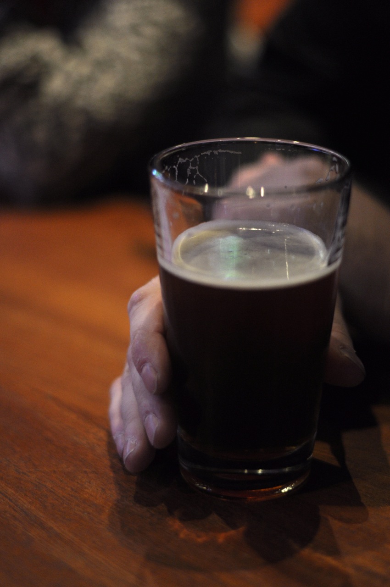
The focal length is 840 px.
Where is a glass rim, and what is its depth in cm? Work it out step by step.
Location: (224, 191)
Opposite edges: (148, 168), (349, 167)
Apparent size = √((349 - 148)² + (168 - 167)²) = 201 px
True size ≈ 8.5 cm
Depth = focal length × true size / apparent size = 840 × 8.5 / 201 = 35.5 cm
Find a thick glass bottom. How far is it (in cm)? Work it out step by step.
Location: (245, 473)
Opposite edges: (181, 473), (308, 475)
Apparent size = √((308 - 181)² + (475 - 473)²) = 127 px
True size ≈ 5.7 cm
Depth = focal length × true size / apparent size = 840 × 5.7 / 127 = 37.7 cm
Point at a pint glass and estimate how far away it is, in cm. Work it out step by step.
Location: (247, 303)
Opposite edges: (244, 496), (250, 138)
Apparent size = √((250 - 244)² + (496 - 138)²) = 358 px
True size ≈ 15.7 cm
Depth = focal length × true size / apparent size = 840 × 15.7 / 358 = 36.8 cm
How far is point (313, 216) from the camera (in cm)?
36.7
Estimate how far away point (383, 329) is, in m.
0.515
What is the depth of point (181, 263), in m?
0.365
